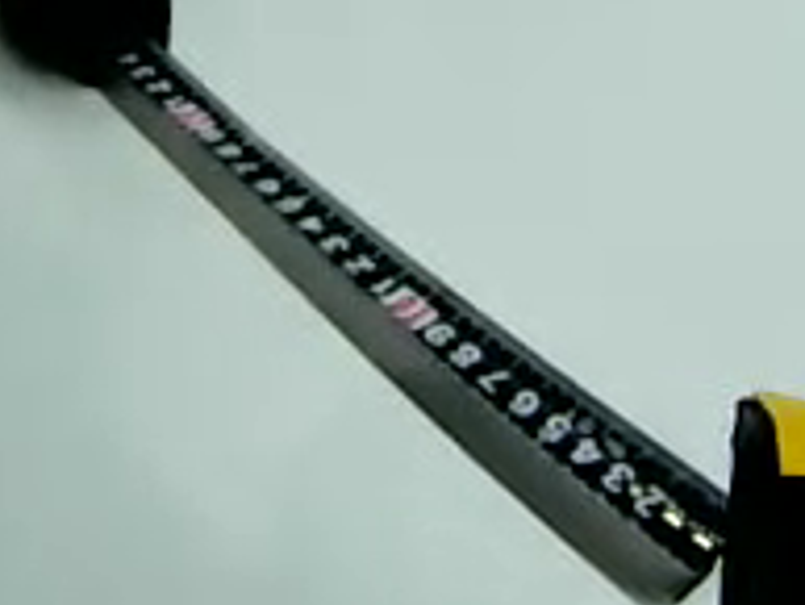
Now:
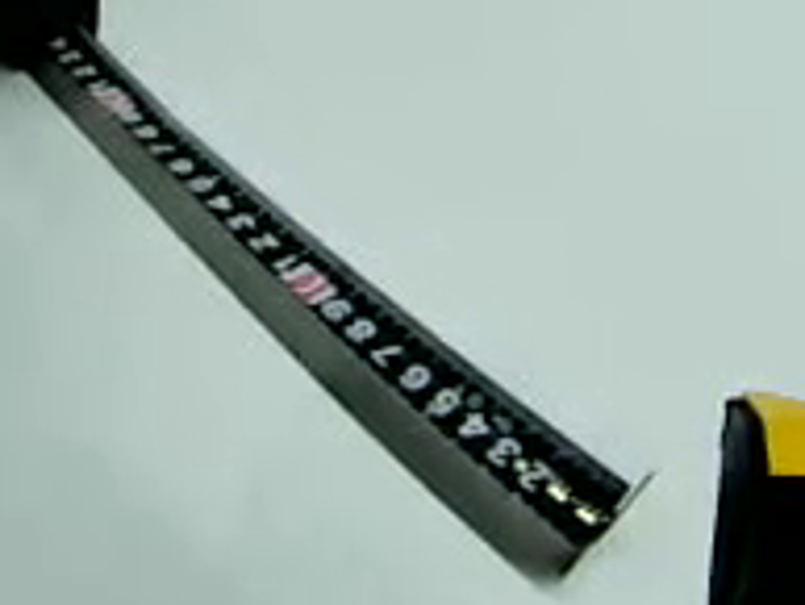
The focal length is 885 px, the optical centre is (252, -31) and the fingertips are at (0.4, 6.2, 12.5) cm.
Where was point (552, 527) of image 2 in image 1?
[670, 553]
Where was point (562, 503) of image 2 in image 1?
[679, 528]
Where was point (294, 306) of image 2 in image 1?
[390, 328]
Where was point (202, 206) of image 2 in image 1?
[290, 227]
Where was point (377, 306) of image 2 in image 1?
[483, 331]
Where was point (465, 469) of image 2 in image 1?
[576, 493]
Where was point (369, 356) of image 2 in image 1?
[475, 381]
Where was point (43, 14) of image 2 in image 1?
[113, 28]
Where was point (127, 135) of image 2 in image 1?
[207, 153]
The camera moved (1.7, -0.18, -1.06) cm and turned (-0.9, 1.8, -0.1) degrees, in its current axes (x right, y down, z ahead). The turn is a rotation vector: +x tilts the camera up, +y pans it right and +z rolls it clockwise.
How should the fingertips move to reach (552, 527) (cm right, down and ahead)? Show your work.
In image 1: (670, 553)
Lens distortion: too large to triangulate
Depth by eye ≈ 15.9 cm
Right of the camera ≈ 6.6 cm
Down from the camera ≈ 12.3 cm
Offset = (right, down, depth) - fingertips = (6.6, 12.3, 15.9) - (0.4, 6.2, 12.5) = (6.2, 6.1, 3.4) cm
Would the fingertips close on that exact spot? no
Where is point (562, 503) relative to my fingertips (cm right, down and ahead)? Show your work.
In image 1: (679, 528)
Lens distortion: too large to triangulate
Depth by eye ≈ 16.3 cm
Right of the camera ≈ 6.9 cm
Down from the camera ≈ 11.9 cm
Offset = (right, down, depth) - fingertips = (6.9, 11.9, 16.3) - (0.4, 6.2, 12.5) = (6.5, 5.7, 3.8) cm
Would the fingertips close on that exact spot? no
